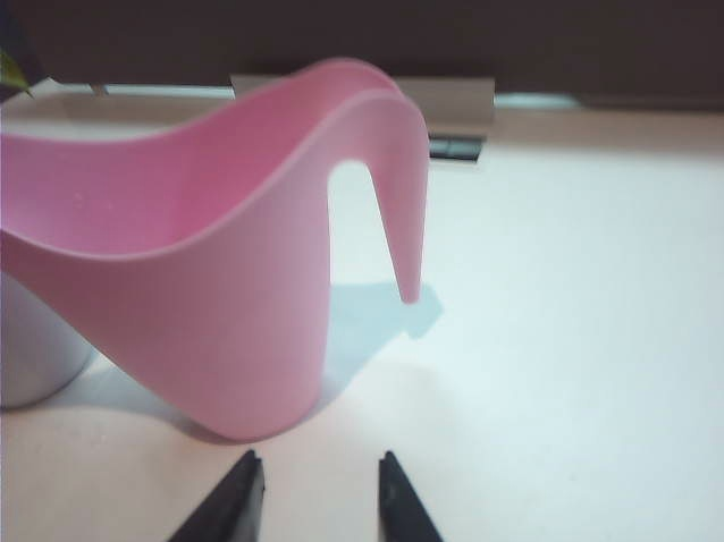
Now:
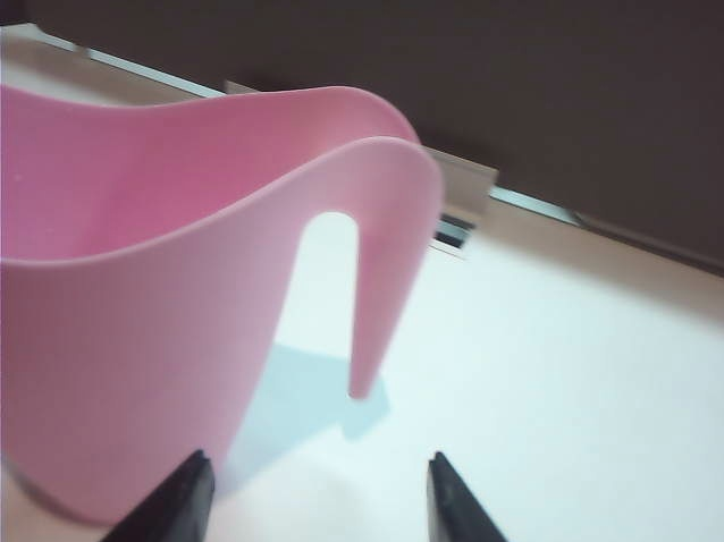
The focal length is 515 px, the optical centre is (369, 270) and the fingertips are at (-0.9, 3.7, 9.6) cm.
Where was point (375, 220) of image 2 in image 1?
[380, 161]
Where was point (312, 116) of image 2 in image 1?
[311, 94]
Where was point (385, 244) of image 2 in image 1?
[392, 174]
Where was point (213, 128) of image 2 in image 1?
[241, 128]
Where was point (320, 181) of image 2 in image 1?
[329, 142]
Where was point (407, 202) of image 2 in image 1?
[399, 138]
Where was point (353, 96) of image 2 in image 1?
[338, 70]
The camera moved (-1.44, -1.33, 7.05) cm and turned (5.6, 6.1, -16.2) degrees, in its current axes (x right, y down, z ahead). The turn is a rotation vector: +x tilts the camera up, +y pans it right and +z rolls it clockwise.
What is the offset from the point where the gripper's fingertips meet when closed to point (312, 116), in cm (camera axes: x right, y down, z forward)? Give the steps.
Same point in image 1: (311, 94)
Lens distortion: small
Without the rotation = (311, 94) rotated by (-5.6, -6.1, 16.2) degrees = (302, 130)
Shift in y = 130 - 116 = 14 px
Pixels from centre = 130 - 270 = -140 px
Depth = (focal length * move down - pixels from centre * move ahead) / shift = (515 * (-1.33) - (-140) * 7.05) / 14 = (-684.95 - (-987)) / 14 = 302.05 / 14 = 21.6 cm
Right of the camera = (x - centre x) * depth / focal length = (312 - 369) * 21.6 / 515 = -2.4 cm
Down from the camera = (y - centre y) * depth / focal length = (116 - 270) * 21.6 / 515 = -6.5 cm
From the fingertips = (right, down, depth) - fingertips = (-2.4, -6.5, 21.6) - (-0.9, 3.7, 9.6) = (-1.5, -10.2, 12.0) cm
Between the fingers? no
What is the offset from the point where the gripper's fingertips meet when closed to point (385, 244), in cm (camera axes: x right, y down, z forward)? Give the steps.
Same point in image 1: (392, 174)
Lens distortion: small
Without the rotation = (392, 174) rotated by (-5.6, -6.1, 16.2) degrees = (356, 227)
Shift in x = 356 - 385 = -29 px
Pixels from centre = 356 - 369 = -13 px
Depth = (focal length * move right - pixels from centre * move ahead) / shift = (515 * (-1.44) - (-13) * 7.05) / (-29) = (-741.6 - (-91.65)) / (-29) = -649.95 / (-29) = 22.4 cm
Right of the camera = (x - centre x) * depth / focal length = (385 - 369) * 22.4 / 515 = 0.7 cm
Down from the camera = (y - centre y) * depth / focal length = (244 - 270) * 22.4 / 515 = -1.1 cm
From the fingertips = (right, down, depth) - fingertips = (0.7, -1.1, 22.4) - (-0.9, 3.7, 9.6) = (1.6, -4.8, 12.8) cm
Between the fingers? no
